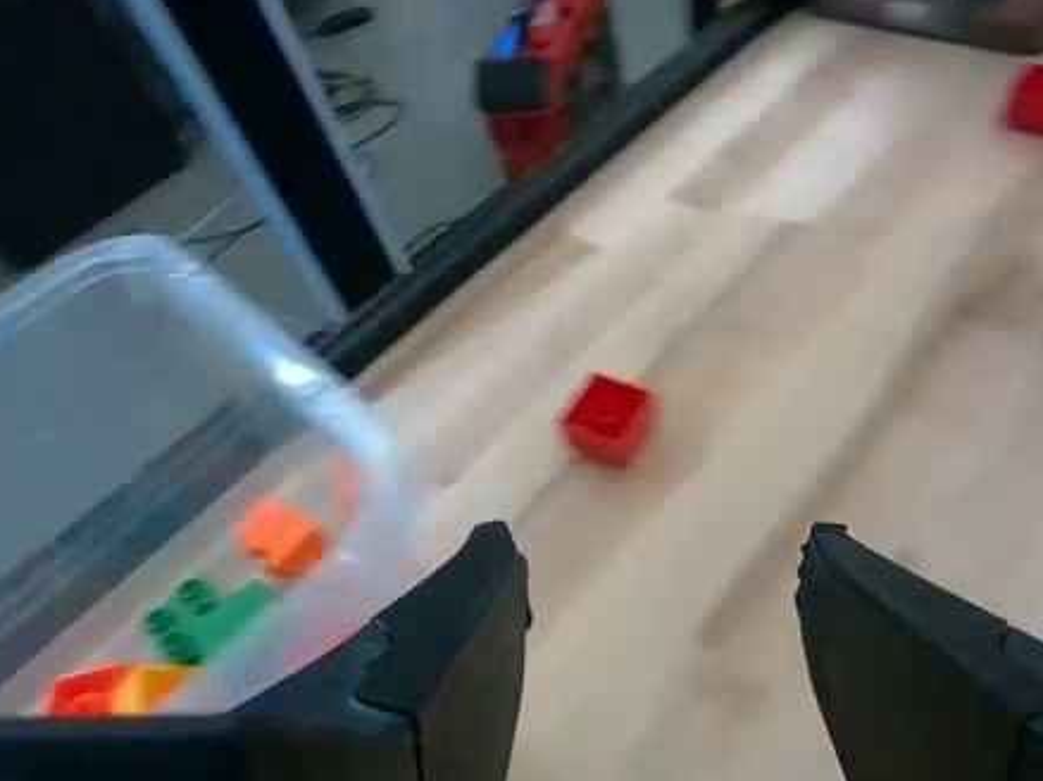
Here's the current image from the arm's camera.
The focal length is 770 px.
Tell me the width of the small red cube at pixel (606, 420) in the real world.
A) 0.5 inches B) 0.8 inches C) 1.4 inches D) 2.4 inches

C)

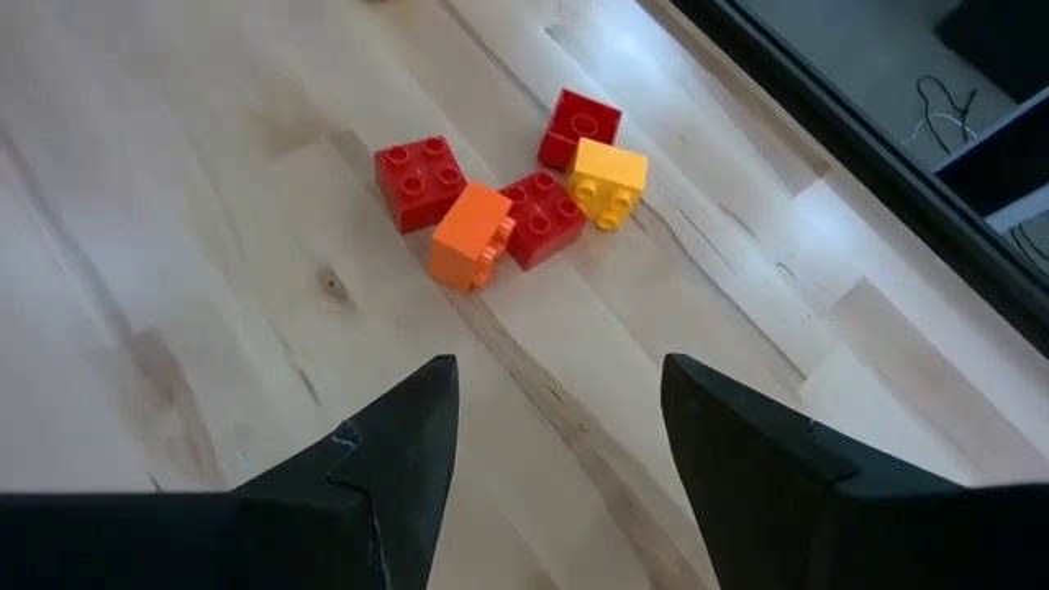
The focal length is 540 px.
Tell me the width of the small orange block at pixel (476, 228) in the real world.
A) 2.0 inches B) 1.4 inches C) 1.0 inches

C)

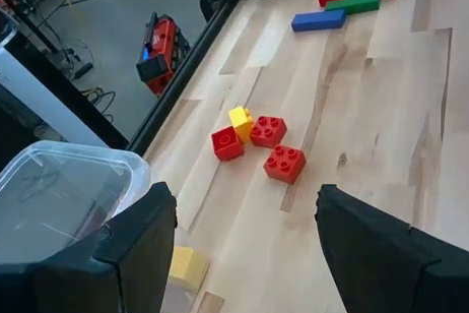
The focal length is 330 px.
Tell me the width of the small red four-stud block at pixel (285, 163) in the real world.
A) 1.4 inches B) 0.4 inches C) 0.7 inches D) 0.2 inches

A)

